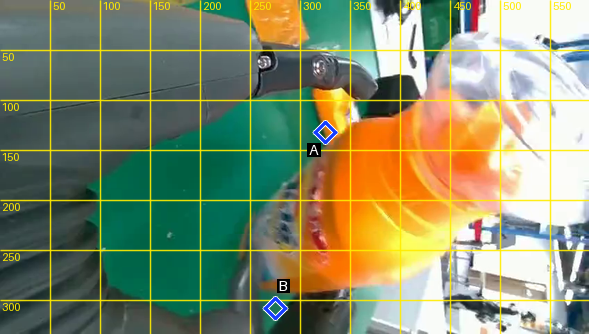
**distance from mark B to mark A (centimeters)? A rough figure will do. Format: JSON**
{"estimate_cm": 31}

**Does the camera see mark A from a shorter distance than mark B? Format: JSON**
{"estimate": false}

